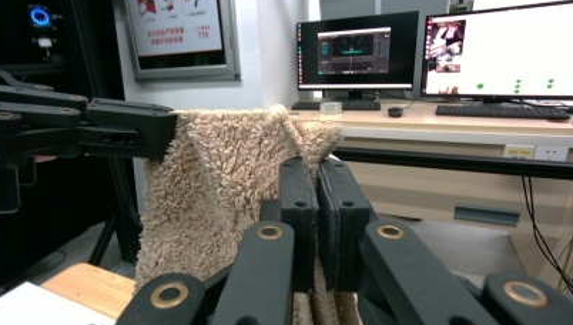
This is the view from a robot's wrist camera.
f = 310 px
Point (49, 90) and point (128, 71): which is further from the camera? Point (128, 71)
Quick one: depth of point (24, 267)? 138 cm
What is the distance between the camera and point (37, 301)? 54 cm
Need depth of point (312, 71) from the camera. 170 cm
